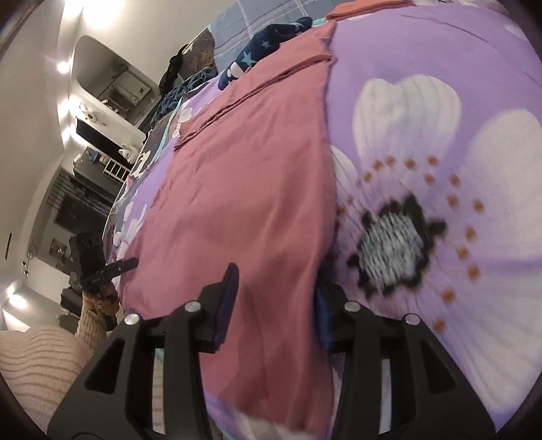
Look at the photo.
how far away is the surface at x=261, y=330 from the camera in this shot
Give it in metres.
0.111 metres
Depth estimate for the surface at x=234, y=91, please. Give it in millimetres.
390 millimetres
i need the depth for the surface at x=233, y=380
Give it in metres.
0.101 metres
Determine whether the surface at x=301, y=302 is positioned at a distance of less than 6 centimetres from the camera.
no
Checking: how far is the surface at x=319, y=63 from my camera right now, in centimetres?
21.5 centimetres
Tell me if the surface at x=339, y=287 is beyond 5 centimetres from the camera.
yes
